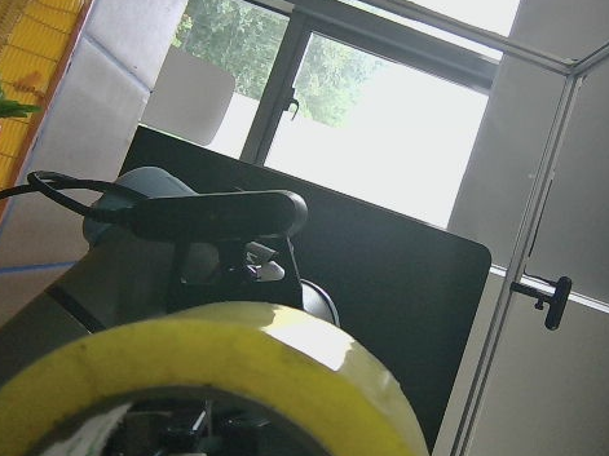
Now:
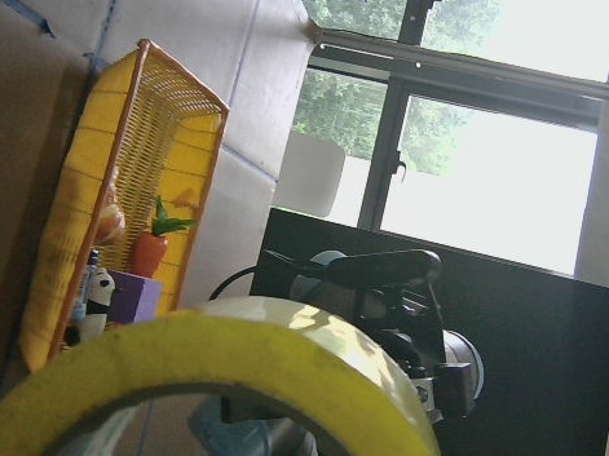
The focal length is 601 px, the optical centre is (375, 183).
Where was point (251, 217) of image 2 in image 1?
[115, 125]
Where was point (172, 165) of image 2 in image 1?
[17, 43]
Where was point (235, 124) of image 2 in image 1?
[107, 16]
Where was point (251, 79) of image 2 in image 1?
out of view
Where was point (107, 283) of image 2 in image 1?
out of view
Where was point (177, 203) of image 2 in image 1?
[19, 86]
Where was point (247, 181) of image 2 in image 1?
[116, 84]
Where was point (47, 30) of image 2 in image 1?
out of view
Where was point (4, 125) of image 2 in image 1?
out of view
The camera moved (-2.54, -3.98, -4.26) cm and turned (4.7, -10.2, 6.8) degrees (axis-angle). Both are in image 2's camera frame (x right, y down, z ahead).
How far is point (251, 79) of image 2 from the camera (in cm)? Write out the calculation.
Match in image 1: out of view, so can't triangulate
Estimated depth ≈ 118.8 cm
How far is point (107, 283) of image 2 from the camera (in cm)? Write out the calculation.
Match in image 1: out of view, so can't triangulate
Estimated depth ≈ 70.7 cm
